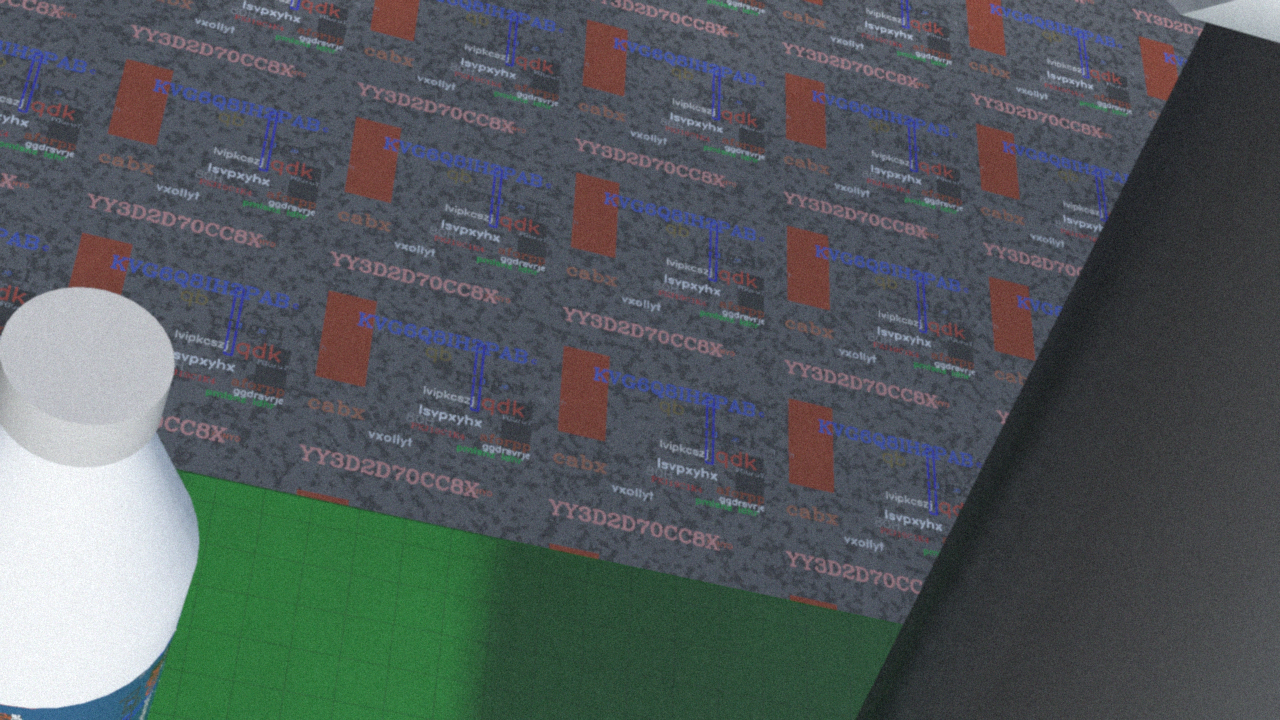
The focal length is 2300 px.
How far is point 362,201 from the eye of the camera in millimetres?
1706

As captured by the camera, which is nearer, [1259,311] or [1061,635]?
[1259,311]

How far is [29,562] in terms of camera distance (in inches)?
16.38

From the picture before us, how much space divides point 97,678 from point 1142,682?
0.224 m

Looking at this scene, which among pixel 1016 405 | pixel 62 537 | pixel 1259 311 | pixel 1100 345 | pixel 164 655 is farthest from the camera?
pixel 164 655

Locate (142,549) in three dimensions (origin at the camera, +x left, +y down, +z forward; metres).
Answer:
(0.092, 0.035, 0.427)

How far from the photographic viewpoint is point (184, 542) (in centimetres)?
44.2

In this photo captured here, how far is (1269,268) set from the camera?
0.269 meters

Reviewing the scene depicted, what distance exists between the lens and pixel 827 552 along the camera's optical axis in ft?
5.396

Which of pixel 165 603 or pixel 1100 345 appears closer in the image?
pixel 1100 345

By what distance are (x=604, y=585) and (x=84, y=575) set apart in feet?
0.779

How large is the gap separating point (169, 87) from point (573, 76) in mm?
332

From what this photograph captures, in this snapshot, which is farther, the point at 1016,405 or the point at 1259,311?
the point at 1016,405

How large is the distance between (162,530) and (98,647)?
0.98 inches

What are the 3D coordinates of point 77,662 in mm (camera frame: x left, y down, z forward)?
(105, 57, 430)

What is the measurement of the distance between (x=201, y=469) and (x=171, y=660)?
0.953 metres

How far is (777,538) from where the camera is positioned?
64.49 inches

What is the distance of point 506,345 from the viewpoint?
166.6cm

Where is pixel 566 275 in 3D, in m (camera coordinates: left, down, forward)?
(0.055, -0.063, 1.726)

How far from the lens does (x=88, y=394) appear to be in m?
0.397

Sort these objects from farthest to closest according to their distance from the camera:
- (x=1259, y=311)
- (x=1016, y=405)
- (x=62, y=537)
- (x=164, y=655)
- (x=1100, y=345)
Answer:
(x=164, y=655)
(x=62, y=537)
(x=1016, y=405)
(x=1100, y=345)
(x=1259, y=311)

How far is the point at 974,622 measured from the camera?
1.038 feet

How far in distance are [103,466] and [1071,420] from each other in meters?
0.187
